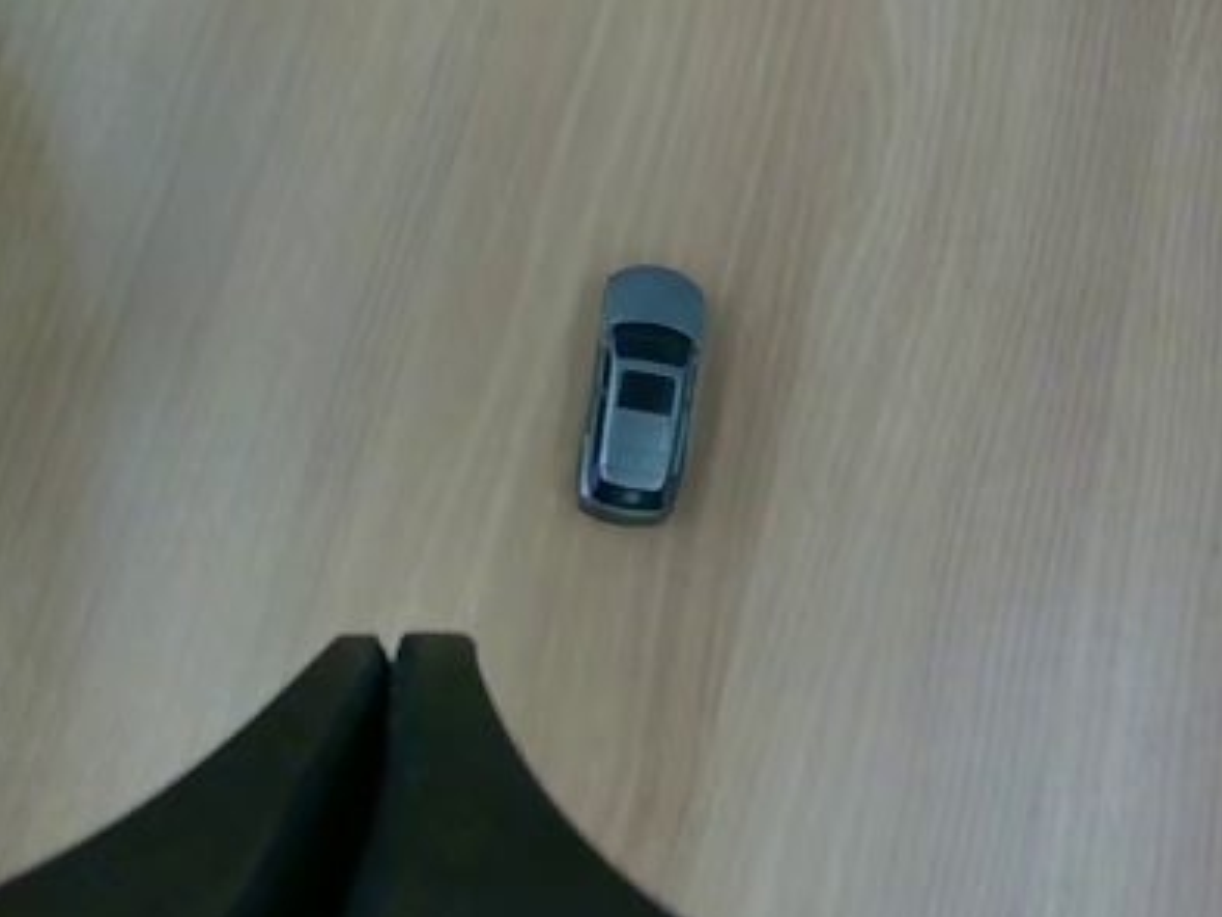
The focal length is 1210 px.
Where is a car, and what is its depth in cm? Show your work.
Pixel: (648, 324)
Endpoints: (624, 519), (661, 267)
Size in the image = sqrt((661 - 624)^2 + (519 - 267)^2) = 255 px
Physical size ≈ 6.6 cm
Distance = focal length * physical size / size in the image = 1210 * 6.6 / 255 = 31.3 cm
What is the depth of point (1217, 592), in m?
0.309
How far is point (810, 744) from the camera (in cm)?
30.3
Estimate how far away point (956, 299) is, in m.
0.327
